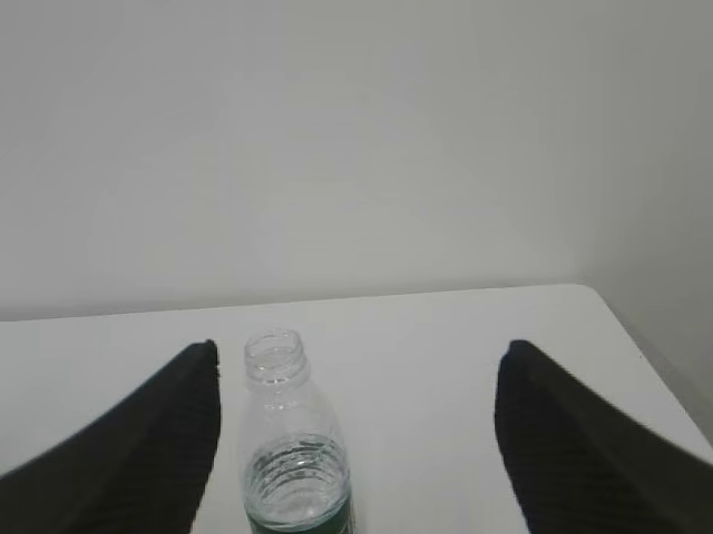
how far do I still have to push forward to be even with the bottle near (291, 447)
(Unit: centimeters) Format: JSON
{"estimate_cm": 11.1}
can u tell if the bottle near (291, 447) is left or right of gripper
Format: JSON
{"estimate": "left"}
